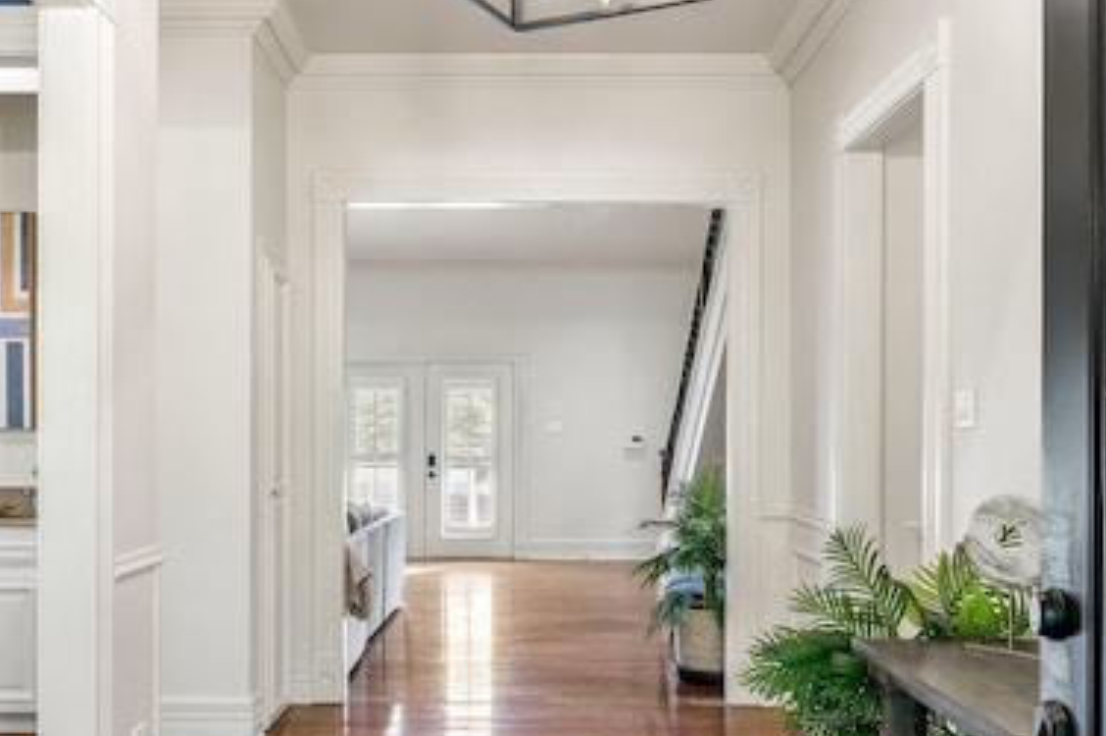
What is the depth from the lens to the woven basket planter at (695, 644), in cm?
598.4
